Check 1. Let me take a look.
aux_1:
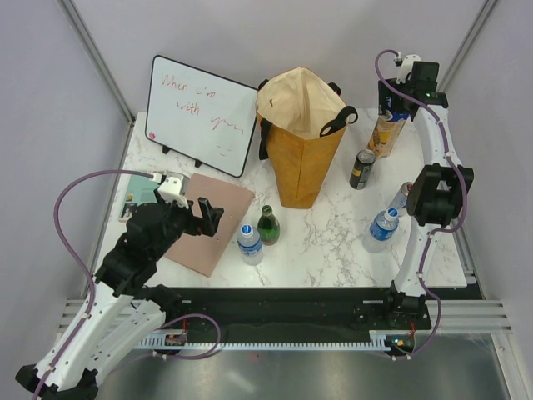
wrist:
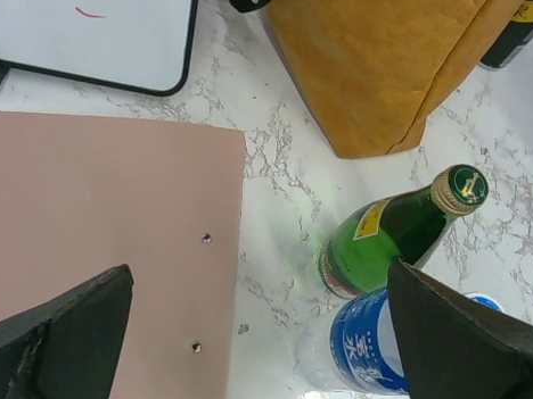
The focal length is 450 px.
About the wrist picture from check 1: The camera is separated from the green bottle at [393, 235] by 29.4 cm.
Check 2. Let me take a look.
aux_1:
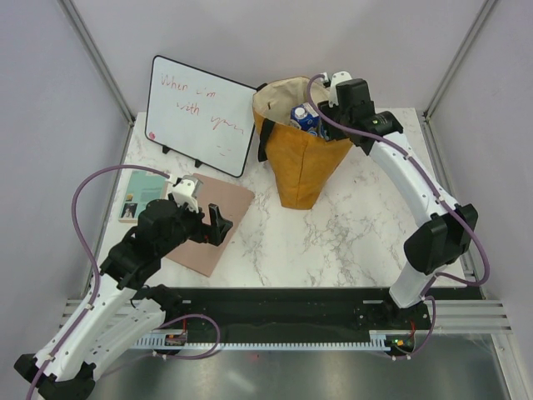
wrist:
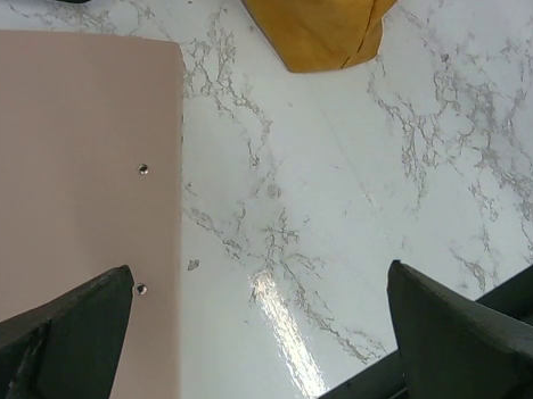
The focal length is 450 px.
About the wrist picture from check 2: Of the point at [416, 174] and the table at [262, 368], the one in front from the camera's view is the table at [262, 368].
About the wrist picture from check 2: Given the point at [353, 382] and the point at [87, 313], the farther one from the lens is the point at [353, 382].
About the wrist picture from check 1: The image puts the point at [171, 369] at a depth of 32.8 cm.
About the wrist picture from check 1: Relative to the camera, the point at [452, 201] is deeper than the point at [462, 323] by 15.8 cm.
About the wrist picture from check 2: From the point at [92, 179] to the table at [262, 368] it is 19.3 cm.
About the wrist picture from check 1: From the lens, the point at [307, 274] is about 40.5 cm away.
